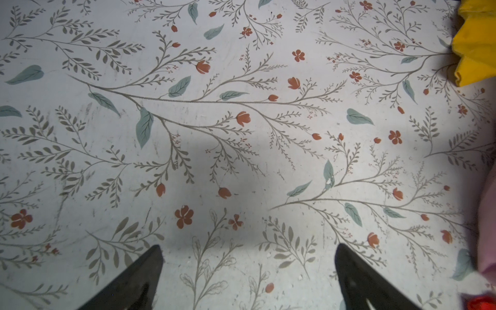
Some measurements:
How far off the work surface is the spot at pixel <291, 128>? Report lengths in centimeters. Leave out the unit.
0.0

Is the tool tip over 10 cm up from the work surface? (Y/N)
N

